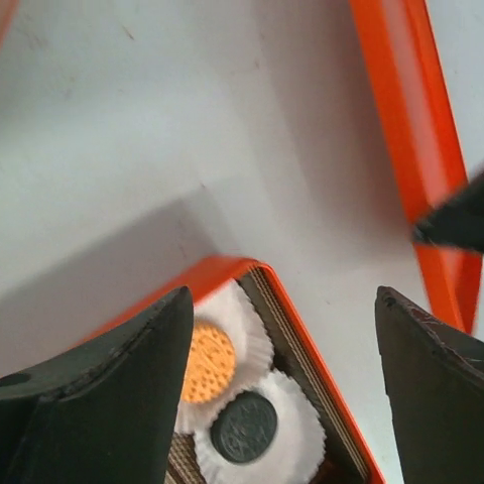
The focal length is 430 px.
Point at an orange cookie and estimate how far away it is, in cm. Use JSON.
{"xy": [208, 361], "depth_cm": 26.9}
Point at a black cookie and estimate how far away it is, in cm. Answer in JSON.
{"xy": [243, 427], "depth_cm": 28.0}
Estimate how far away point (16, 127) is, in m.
0.224
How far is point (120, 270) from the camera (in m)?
0.254
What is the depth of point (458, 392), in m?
0.077
